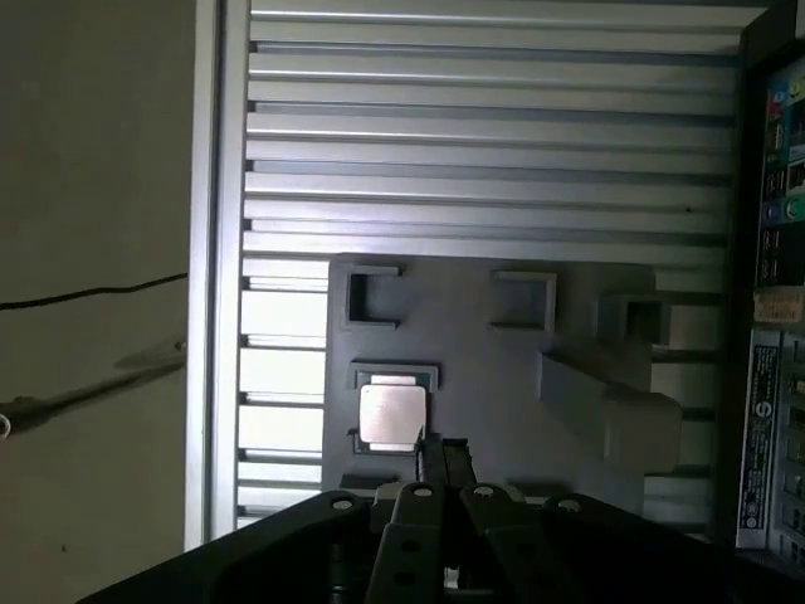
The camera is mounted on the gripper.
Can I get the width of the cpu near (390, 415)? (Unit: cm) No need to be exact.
That'd be about 4 centimetres.

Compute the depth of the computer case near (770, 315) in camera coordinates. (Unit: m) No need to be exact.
About 0.30 metres.

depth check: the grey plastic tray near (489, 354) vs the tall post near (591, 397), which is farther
That's the grey plastic tray.

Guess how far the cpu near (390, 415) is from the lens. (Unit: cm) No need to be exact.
Roughly 32 centimetres from the viewpoint.

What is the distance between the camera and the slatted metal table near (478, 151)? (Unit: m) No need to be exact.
0.33 metres.

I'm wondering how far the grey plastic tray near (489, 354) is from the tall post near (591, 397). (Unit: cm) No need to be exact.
About 11 centimetres.

